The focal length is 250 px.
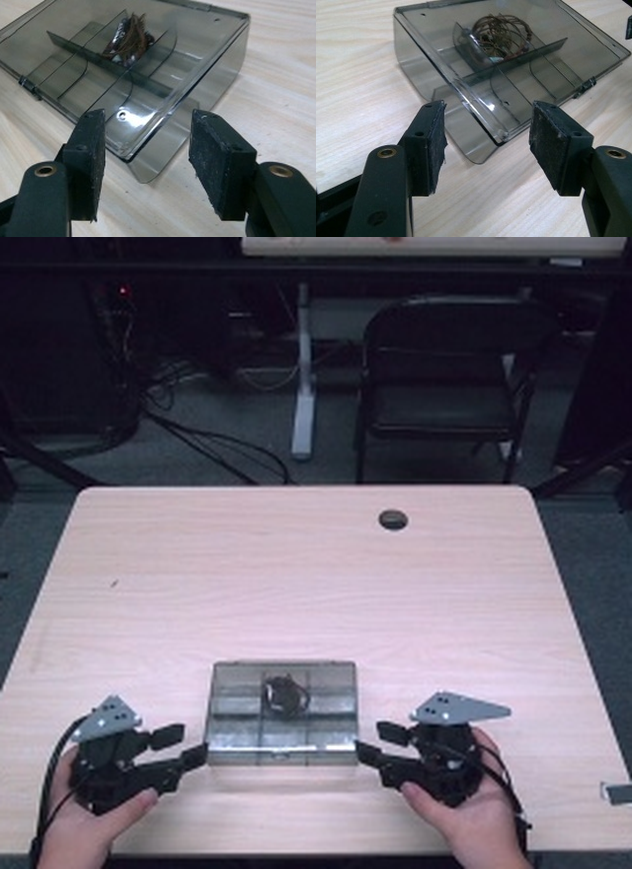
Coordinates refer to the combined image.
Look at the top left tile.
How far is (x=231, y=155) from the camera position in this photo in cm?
7.2

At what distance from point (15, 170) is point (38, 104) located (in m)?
0.065

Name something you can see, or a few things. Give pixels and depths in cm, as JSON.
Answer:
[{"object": "box lid", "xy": [131, 118], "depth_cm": 19.4}]

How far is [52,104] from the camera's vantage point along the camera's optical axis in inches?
6.20

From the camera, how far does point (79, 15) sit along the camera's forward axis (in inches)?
10.44

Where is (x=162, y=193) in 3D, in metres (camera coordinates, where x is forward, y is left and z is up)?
(0.160, -0.002, -0.047)

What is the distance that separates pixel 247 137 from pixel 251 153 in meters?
0.106

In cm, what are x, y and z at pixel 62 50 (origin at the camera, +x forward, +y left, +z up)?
(25.3, 10.0, 7.2)

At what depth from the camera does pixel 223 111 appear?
18.7cm

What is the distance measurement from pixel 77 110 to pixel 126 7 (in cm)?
10.9

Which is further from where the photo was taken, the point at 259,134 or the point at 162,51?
the point at 162,51

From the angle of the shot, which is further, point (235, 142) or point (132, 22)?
point (132, 22)

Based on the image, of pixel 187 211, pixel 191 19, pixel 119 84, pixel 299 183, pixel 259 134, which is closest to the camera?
pixel 299 183

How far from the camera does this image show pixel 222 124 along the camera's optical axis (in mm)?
89

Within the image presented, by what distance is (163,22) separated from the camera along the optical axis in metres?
0.219

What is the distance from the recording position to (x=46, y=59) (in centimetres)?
25.6

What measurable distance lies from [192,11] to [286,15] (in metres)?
0.096

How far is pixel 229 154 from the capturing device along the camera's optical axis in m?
0.073
